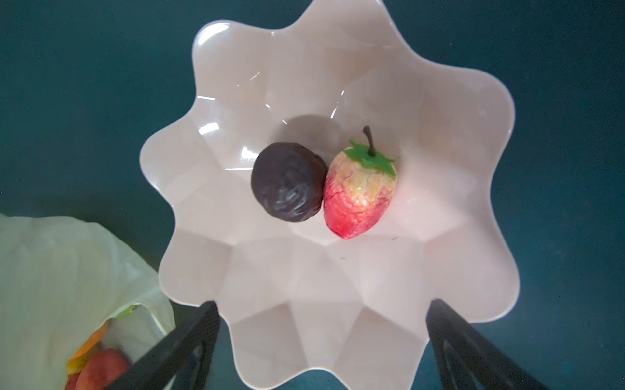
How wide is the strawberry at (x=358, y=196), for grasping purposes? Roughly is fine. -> 6 cm
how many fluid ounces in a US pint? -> There are 16 US fluid ounces in a US pint.
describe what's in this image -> A pale pink, wavy-edged bowl on a dark surface holds a toy strawberry and a dark round object, with a whitish bag or container of colourful items at the lower left and two dark gripper fingers at the bottom.
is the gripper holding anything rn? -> No, nothing between the fingers.
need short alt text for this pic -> Fake strawberry and dark round item in pale scalloped bowl
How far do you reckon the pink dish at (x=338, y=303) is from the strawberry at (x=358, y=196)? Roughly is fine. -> 9 cm
